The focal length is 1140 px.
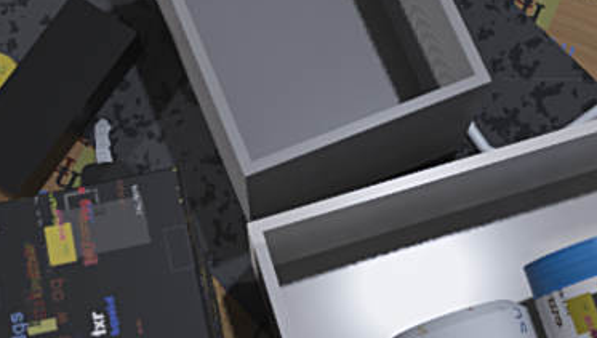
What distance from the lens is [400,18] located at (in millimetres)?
561

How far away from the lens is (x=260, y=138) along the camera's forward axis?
56.1 centimetres

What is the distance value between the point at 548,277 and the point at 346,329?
110 mm

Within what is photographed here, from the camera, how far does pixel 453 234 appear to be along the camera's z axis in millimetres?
547

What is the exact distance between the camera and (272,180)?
1.592ft

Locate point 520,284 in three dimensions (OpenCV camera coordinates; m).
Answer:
(0.106, 0.055, 0.540)

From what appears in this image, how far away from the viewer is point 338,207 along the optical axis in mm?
476

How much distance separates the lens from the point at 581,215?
551 mm

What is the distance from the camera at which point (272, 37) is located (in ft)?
1.892

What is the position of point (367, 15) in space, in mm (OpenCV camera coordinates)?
(35, -77, 581)

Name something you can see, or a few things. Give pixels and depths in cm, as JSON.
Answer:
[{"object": "block", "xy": [48, 100], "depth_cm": 54.4}, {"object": "box", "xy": [103, 316], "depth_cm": 34.7}]

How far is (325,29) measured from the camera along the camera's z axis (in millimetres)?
578
